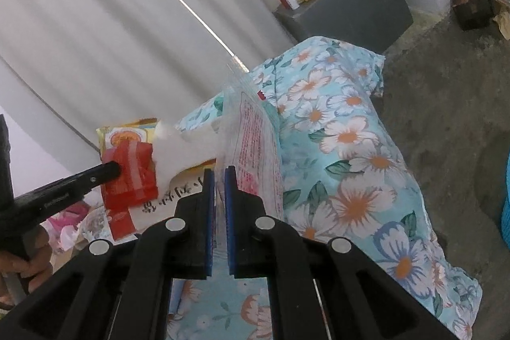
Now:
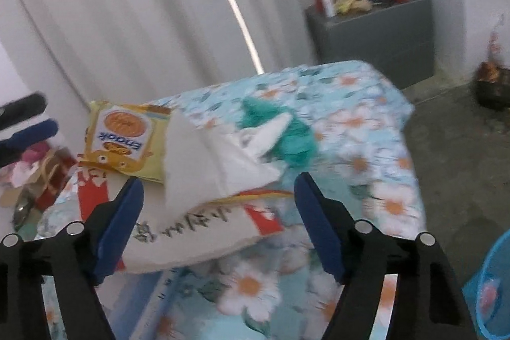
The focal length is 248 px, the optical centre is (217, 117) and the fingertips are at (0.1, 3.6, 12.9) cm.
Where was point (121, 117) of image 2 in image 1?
[122, 135]
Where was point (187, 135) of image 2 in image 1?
[172, 135]
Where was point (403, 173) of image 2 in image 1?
[354, 107]
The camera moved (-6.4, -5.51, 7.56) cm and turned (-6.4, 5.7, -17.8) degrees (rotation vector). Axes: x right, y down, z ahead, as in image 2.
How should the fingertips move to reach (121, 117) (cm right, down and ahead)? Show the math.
Same point in image 1: (122, 135)
Lens distortion: small
With the camera's turn undone = (122, 135) rotated by (6.4, -5.7, 17.8) degrees = (96, 73)
Parallax in y = 73 - 117 = -44 px
Pixels from centre = 73 - 117 = -44 px
Depth = (focal length * move down - pixels from centre * move ahead) / parallax = (248 * (-5.51) - (-44) * 7.56) / (-44) = (-1366.48 - (-332.64)) / (-44) = -1033.84 / (-44) = 23.5 cm
Right of the camera ≈ -9.6 cm
Down from the camera ≈ 0.0 cm
Offset = (right, down, depth) - fingertips = (-9.6, 0.0, 23.5) - (0.1, 3.6, 12.9) = (-9.7, -3.6, 10.6) cm
Between the fingers? no
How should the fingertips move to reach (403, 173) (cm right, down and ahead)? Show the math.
Same point in image 1: (354, 107)
Lens distortion: too large to triangulate
Depth by eye ≈ 21.0 cm
Right of the camera ≈ 20.5 cm
Down from the camera ≈ 6.1 cm
Offset = (right, down, depth) - fingertips = (20.5, 6.1, 21.0) - (0.1, 3.6, 12.9) = (20.4, 2.5, 8.1) cm
Between the fingers? no
